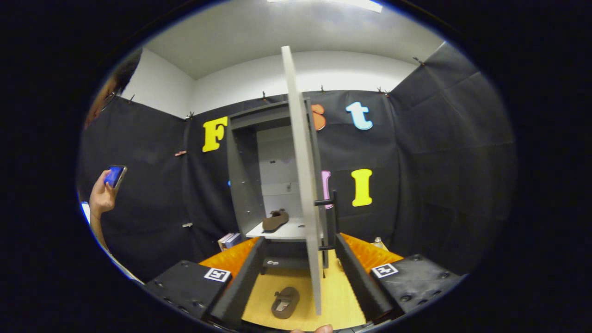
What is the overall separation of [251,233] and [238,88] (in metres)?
1.428

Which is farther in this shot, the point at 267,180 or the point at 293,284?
the point at 267,180

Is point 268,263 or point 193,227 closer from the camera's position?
point 268,263

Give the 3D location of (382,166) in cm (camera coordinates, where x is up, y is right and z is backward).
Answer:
(5.1, 59.3, -96.3)

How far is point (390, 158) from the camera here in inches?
37.46

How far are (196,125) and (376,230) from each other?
187.6 cm

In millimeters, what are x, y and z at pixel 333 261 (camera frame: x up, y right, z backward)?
(-579, 194, -712)

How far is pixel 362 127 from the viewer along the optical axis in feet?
3.235

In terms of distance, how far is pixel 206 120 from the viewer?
1.131 m

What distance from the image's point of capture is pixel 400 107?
2.689 feet

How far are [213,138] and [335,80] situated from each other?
3.848ft

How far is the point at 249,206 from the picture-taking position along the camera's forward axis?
699 mm

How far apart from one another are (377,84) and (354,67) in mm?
301

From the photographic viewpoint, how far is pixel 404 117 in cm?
81.0

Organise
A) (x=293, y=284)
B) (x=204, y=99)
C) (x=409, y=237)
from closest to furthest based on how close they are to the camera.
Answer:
(x=293, y=284) < (x=409, y=237) < (x=204, y=99)

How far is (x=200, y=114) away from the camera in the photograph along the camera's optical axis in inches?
45.31

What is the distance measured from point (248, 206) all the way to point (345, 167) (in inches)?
26.92

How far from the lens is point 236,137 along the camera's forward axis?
2.233 ft

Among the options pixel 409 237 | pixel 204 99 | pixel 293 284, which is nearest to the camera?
pixel 293 284

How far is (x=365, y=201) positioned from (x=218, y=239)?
1.216 metres

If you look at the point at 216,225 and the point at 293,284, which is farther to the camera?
the point at 216,225

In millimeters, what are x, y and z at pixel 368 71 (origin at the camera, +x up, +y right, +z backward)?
(1065, 638, -987)

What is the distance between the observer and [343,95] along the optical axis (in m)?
1.006
